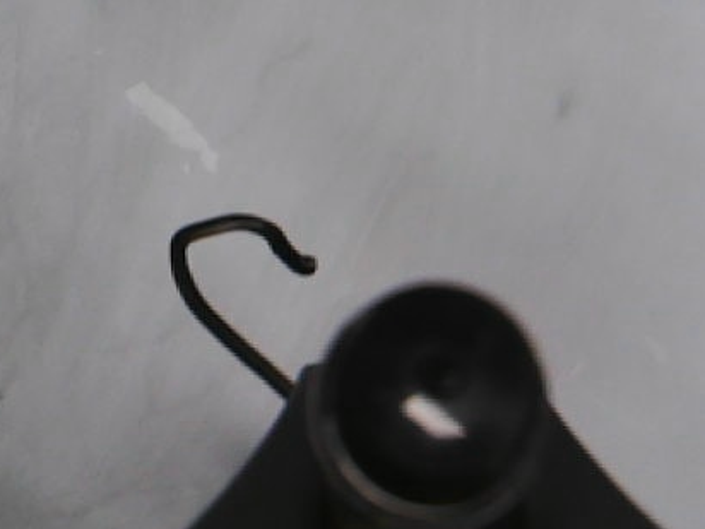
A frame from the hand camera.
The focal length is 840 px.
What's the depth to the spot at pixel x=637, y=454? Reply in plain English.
I'd estimate 16.3 centimeters.
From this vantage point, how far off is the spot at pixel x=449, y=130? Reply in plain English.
About 18.0 centimeters.
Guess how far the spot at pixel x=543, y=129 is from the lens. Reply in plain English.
Approximately 17.4 centimeters.
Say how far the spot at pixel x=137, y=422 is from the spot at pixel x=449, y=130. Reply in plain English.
Looks like 9.4 centimeters.
